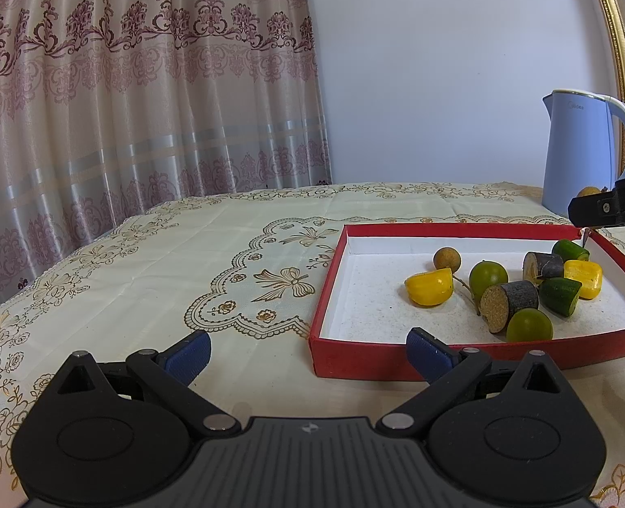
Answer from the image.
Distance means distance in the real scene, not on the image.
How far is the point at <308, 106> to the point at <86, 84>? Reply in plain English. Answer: 965 millimeters
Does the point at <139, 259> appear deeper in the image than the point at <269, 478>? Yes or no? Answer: Yes.
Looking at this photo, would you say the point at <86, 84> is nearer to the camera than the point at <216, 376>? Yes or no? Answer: No.
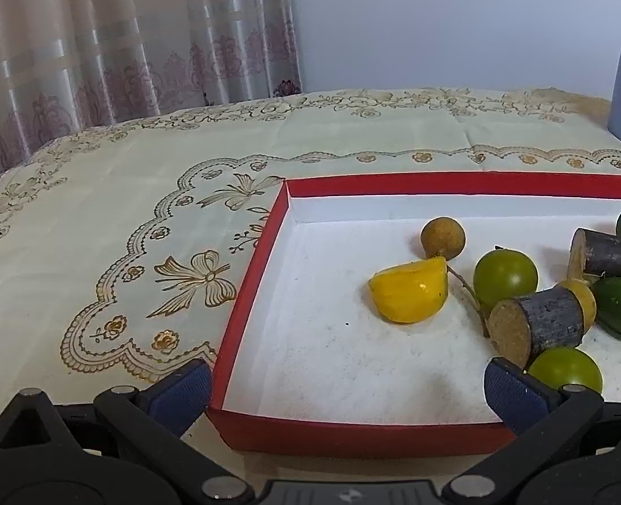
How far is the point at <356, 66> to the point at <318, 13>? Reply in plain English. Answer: 212 millimeters
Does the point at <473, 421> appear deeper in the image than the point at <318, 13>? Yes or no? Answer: No.
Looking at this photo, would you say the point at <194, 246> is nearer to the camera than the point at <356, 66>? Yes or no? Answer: Yes.
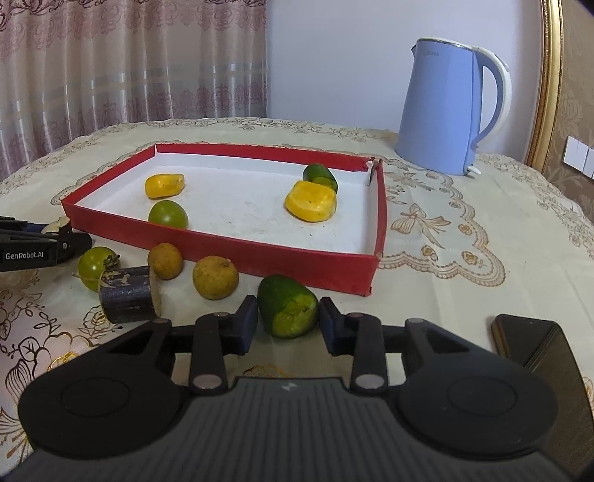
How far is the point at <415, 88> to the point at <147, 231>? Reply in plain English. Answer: 457 millimeters
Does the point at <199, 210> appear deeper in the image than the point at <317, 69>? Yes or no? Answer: No.
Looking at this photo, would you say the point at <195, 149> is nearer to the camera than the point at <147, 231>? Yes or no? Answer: No.
